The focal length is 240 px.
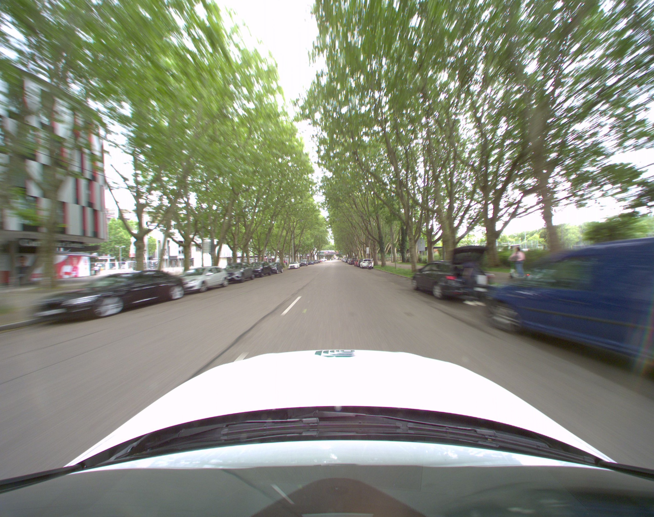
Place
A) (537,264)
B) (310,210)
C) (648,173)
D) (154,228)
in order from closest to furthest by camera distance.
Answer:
(537,264), (648,173), (154,228), (310,210)

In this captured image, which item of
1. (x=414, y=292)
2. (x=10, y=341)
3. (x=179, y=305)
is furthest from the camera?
(x=414, y=292)

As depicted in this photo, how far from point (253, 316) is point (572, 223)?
47.7 m

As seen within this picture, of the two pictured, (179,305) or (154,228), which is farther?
(154,228)

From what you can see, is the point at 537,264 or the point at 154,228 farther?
the point at 154,228

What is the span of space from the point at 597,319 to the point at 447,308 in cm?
390

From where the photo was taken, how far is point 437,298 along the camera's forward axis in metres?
9.04

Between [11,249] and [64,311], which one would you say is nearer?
[64,311]

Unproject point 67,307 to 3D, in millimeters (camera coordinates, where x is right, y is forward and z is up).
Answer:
(-7823, 7251, -1486)

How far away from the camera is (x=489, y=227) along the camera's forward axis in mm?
21900

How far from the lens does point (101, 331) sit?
5.81m

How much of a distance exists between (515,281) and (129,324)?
916 cm

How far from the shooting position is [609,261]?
11.3 ft

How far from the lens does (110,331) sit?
5.82 meters

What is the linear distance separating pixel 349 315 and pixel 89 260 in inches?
2218

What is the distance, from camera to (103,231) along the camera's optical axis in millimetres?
28120

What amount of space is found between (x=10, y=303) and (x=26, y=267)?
32.3 meters

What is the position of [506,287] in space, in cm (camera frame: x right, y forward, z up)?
(364, 511, -62)

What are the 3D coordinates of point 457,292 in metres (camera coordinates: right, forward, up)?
(4.27, 8.29, -1.18)

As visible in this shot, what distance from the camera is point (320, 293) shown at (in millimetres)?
10710

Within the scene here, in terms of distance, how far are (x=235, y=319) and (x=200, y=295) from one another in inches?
265

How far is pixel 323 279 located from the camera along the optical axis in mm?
18514

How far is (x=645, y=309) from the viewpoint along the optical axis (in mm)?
3028
